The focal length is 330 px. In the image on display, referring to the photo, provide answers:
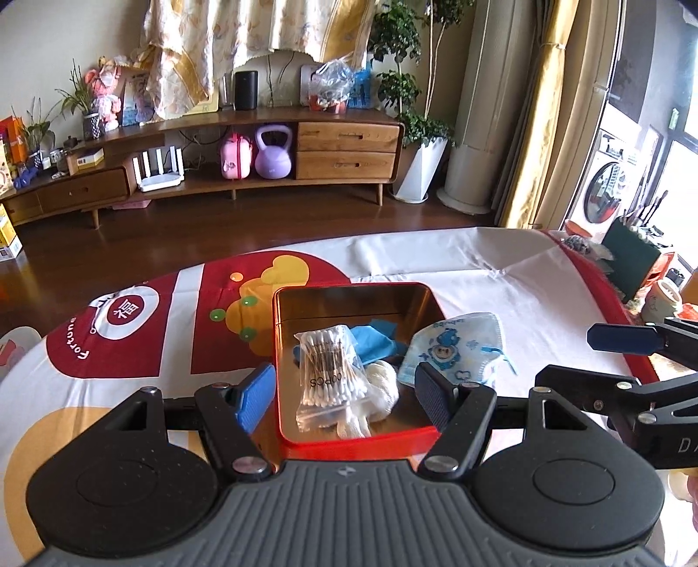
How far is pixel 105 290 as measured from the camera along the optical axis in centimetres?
106.8

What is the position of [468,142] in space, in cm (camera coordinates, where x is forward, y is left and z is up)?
(157.3, -67.7, 81.1)

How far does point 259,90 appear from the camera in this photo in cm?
145.2

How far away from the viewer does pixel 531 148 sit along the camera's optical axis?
1337 mm

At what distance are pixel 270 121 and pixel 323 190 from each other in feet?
1.832

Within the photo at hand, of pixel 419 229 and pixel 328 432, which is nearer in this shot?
pixel 328 432

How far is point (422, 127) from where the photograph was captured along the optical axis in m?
1.476

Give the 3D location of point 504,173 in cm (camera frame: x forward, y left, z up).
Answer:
(155.9, -87.3, 64.3)

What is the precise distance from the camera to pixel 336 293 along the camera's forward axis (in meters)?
0.370

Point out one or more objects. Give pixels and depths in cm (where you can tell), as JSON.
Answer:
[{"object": "blue cloth", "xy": [374, 340], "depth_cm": 33.0}, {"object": "tabletop", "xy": [502, 279], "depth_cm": 50.8}, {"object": "red tin", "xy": [355, 438]}]

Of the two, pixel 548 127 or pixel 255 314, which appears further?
pixel 548 127

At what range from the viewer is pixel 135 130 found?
120.4cm

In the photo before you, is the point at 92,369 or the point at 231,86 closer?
the point at 92,369

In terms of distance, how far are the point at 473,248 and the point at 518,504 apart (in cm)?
58.1

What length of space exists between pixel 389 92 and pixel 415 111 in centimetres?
17.3

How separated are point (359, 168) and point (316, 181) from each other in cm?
22.2

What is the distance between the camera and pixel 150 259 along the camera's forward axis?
1.232 meters

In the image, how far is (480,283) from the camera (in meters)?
0.493
